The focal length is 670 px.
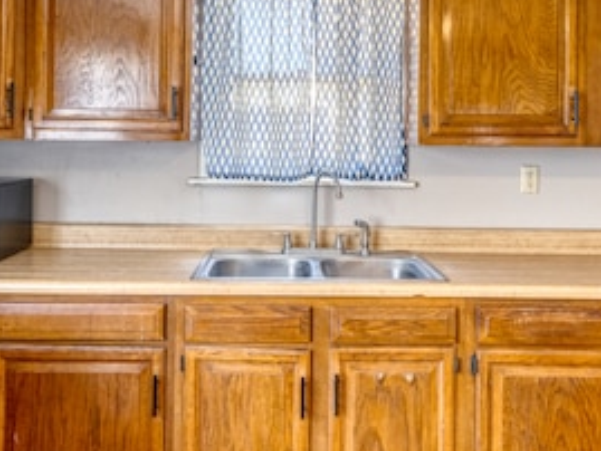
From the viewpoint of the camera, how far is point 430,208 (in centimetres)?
264

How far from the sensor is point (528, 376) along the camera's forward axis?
2.10 meters

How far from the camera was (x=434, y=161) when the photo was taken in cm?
263

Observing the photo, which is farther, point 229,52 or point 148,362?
point 229,52

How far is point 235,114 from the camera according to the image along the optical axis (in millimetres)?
2554

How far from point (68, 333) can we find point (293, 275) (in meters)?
0.82

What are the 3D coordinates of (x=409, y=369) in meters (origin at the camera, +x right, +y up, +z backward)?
(0.33, -0.42, -2.09)

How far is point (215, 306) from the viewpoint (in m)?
2.06

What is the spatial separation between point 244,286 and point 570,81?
1.34 m

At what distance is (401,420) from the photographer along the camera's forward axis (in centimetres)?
211

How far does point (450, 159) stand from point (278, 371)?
110 cm

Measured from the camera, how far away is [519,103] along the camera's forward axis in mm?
2342

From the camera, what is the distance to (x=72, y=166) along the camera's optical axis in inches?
102

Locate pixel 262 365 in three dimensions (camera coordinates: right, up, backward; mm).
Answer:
(-117, -411, -2078)

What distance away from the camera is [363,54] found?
2.51 m

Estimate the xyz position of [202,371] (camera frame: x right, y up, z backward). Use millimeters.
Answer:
(-299, -432, -2075)

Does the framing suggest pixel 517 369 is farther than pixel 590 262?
No

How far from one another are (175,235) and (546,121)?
4.69 ft

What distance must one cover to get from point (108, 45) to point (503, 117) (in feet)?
4.64

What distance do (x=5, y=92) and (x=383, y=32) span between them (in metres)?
1.38
